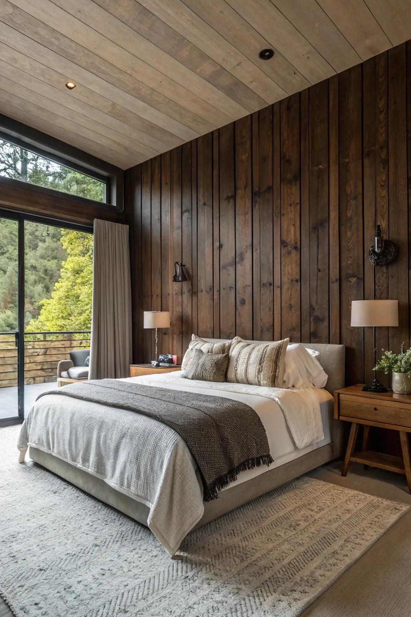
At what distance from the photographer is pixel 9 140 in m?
4.40

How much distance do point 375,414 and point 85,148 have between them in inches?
170

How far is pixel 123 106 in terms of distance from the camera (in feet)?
13.5

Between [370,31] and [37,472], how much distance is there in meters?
4.12

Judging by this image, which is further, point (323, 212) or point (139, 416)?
point (323, 212)

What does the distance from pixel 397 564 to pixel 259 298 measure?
2.50m

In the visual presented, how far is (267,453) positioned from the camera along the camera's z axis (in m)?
2.46

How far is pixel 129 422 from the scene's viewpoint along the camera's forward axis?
2.31 meters

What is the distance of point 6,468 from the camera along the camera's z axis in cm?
313

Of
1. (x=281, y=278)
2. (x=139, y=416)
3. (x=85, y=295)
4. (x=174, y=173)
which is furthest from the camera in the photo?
(x=85, y=295)

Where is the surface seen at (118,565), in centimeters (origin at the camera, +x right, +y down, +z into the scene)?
(-41, 120, 190)

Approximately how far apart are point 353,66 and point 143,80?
184cm

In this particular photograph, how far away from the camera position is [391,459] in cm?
295

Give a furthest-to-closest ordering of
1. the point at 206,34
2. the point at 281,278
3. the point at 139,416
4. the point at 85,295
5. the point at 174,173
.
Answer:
the point at 85,295 → the point at 174,173 → the point at 281,278 → the point at 206,34 → the point at 139,416

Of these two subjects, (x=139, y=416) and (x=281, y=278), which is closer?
(x=139, y=416)

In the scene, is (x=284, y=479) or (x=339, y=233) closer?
(x=284, y=479)

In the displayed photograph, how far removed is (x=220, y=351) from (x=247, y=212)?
4.88 feet

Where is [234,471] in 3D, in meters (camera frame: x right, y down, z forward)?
(0.16, 0.89, 2.23)

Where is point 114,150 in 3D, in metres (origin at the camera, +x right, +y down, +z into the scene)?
(-1.12, -1.94, 4.99)

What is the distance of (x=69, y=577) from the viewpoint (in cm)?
182

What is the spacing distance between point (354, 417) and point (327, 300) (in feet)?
3.45

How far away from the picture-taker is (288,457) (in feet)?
8.89

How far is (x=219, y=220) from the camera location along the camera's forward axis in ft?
14.4
